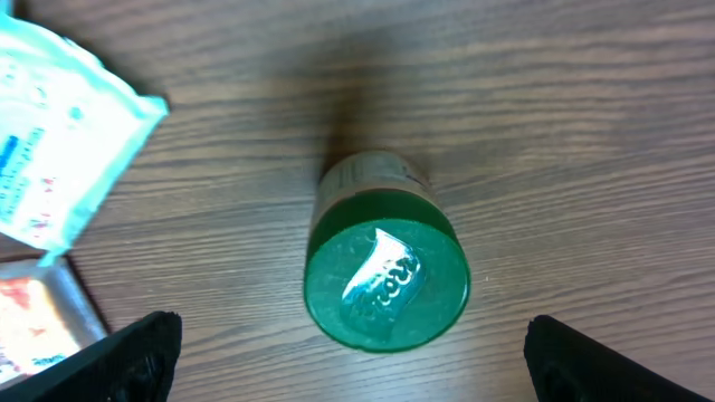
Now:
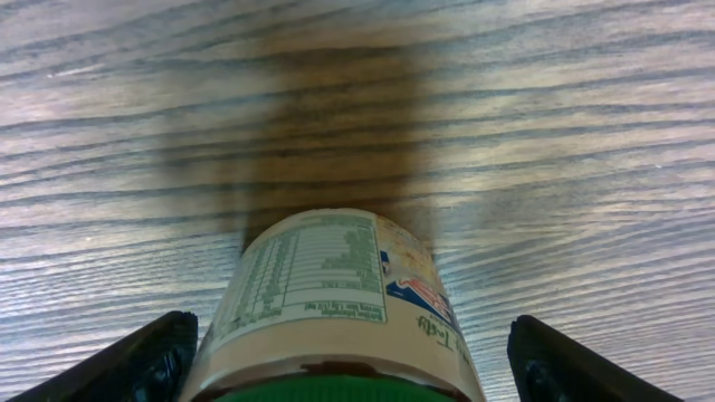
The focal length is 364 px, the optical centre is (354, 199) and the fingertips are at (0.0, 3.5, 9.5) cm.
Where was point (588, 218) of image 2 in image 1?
[515, 162]
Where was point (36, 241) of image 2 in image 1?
[205, 168]
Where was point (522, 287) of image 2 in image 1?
[480, 204]
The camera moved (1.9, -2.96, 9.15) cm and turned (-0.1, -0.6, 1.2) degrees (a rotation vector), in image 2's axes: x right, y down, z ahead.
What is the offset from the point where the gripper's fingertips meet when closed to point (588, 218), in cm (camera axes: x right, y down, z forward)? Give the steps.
In image 1: (515, 162)
Lens distortion: small
With the camera's turn undone = (515, 162) rotated by (0.1, 0.6, -1.2) degrees = (519, 158)
Shift in x = 519 - 588 = -69 px
Pixels from centre = 519 - 354 = 165 px
Depth = (focal length · move right - pixels from centre · move ahead) / shift = (364 · 1.9 - 165 · 9.15) / (-69) = (691.6 - 1509.75) / (-69) = -818.15 / (-69) = 11.9 cm
Right of the camera = (x - centre x) · depth / focal length = (588 - 354) · 11.9 / 364 = 7.6 cm
Down from the camera = (y - centre y) · depth / focal length = (218 - 199) · 11.9 / 364 = 0.6 cm
Offset = (right, down, depth) - fingertips = (7.6, 0.6, 11.9) - (0.0, 3.5, 9.5) = (7.6, -2.9, 2.4) cm
Would closing now pinch that exact spot? no
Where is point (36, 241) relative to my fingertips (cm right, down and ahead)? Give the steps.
In image 1: (205, 168)
Lens distortion: small
With the camera's turn undone = (205, 168) rotated by (0.1, 0.6, -1.2) degrees = (209, 171)
Shift in x = 209 - 36 = 173 px
Pixels from centre = 209 - 354 = -145 px
Depth = (focal length · move right - pixels from centre · move ahead) / shift = (364 · 1.9 - (-145) · 9.15) / 173 = (691.6 - (-1326.75)) / 173 = 2018.35 / 173 = 11.7 cm
Right of the camera ≈ -10.4 cm
Down from the camera ≈ 1.4 cm
Offset = (right, down, depth) - fingertips = (-10.4, 1.4, 11.7) - (0.0, 3.5, 9.5) = (-10.4, -2.1, 2.2) cm
Would closing now pinch that exact spot? no
